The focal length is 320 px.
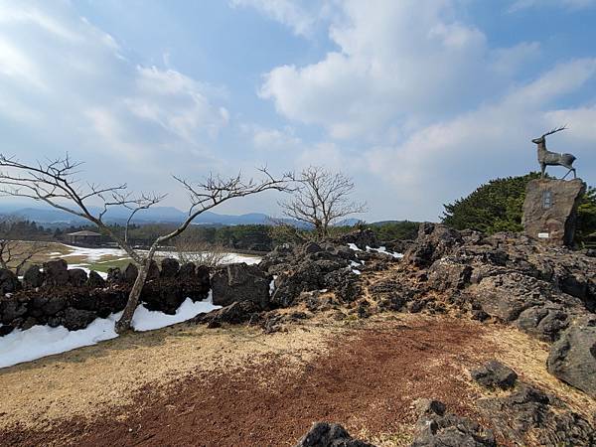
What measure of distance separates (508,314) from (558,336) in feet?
3.51

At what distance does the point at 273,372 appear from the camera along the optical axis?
5355 mm

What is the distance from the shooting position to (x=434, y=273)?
9586mm

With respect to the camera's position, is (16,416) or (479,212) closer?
(16,416)

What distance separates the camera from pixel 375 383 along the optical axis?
482cm

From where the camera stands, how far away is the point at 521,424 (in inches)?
148

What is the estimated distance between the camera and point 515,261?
992 centimetres

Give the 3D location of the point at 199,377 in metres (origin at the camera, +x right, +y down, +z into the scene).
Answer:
(-1.63, 2.55, 5.25)

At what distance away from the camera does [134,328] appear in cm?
806

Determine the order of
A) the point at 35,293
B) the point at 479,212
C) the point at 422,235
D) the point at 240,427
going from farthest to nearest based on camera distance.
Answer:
the point at 479,212, the point at 422,235, the point at 35,293, the point at 240,427

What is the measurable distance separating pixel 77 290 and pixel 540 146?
59.4 feet

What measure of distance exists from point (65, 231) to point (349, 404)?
5747 cm

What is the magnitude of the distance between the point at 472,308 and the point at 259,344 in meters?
5.43

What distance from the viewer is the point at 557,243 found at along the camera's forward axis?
13.0 metres

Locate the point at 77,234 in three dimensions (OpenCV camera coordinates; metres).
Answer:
(-30.53, 1.58, 44.09)

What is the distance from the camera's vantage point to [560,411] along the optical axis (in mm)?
4020

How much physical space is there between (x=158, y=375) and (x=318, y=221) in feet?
55.1

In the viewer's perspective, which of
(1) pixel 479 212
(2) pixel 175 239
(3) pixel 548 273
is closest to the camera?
(3) pixel 548 273

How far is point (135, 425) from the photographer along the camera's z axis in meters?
4.06

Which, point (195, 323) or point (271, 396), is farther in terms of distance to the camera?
point (195, 323)

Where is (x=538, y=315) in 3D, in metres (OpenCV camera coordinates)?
(5.19, 1.98, 6.85)

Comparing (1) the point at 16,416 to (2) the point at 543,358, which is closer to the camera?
(1) the point at 16,416

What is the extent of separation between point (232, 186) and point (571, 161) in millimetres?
13997
